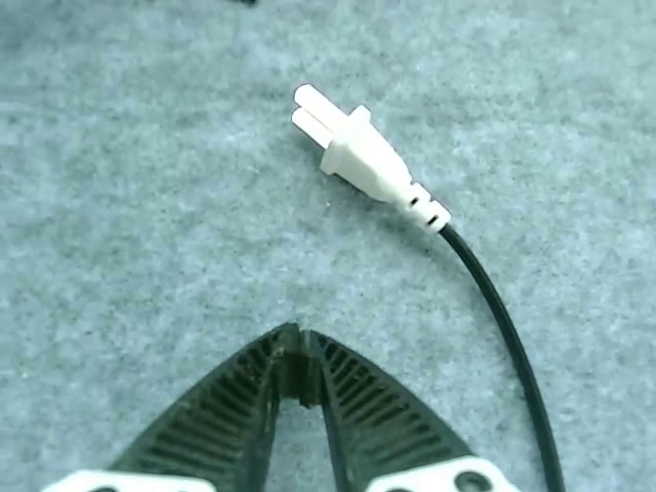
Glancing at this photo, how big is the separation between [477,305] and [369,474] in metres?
0.07

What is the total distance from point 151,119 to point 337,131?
0.06 meters

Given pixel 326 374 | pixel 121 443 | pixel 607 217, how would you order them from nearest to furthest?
1. pixel 326 374
2. pixel 121 443
3. pixel 607 217

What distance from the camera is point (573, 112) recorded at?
0.489ft

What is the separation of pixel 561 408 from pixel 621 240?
0.178 feet

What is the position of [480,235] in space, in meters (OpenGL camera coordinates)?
(0.042, 0.003, -0.139)

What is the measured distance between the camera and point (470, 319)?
0.14m

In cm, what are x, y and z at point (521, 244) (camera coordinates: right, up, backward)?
(5.5, 0.1, -14.0)

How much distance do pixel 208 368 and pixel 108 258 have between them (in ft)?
0.14

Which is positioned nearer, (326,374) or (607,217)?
(326,374)

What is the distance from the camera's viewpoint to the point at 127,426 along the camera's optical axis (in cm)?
12.3

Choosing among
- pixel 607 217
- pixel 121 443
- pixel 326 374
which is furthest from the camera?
pixel 607 217

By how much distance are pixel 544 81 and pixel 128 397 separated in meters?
0.16

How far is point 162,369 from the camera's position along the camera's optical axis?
0.13 m

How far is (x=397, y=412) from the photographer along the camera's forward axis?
89 mm

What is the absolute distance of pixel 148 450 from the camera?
3.16 inches

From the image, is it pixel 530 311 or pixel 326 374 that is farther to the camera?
pixel 530 311

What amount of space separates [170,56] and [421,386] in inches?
4.83

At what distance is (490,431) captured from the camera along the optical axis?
13.0cm

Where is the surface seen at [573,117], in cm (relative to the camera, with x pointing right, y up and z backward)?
(7.5, 4.1, -14.9)

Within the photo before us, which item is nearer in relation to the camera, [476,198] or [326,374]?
[326,374]

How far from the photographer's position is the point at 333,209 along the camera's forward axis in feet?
0.45

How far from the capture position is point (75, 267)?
0.13 m
